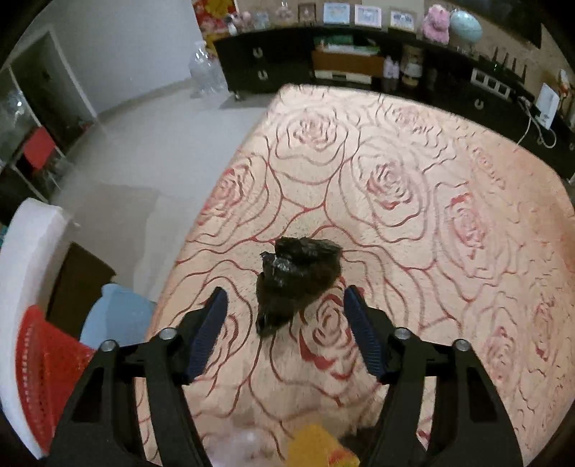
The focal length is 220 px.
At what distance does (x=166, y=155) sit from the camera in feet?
3.280

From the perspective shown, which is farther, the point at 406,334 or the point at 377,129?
the point at 377,129

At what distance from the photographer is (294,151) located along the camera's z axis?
242 millimetres

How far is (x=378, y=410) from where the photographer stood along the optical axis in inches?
4.37

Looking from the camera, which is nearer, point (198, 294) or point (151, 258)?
point (198, 294)

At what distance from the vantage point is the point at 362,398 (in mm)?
118

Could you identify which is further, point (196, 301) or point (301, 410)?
point (196, 301)

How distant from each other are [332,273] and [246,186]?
0.460 ft

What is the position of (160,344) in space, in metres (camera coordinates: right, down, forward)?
(-0.046, 0.040, 0.065)

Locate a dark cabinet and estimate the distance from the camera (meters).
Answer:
(293, 59), 0.844 meters

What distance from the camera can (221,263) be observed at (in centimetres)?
18.5

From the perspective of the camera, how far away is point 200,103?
1.256 m

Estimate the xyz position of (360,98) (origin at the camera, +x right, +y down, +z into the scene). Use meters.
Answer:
(0.122, -0.225, 0.296)

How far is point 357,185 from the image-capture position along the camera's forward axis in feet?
0.678

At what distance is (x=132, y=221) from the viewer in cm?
80.8

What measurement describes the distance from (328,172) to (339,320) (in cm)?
14.5

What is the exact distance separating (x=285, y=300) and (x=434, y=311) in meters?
0.120

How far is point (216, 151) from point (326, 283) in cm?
96.3
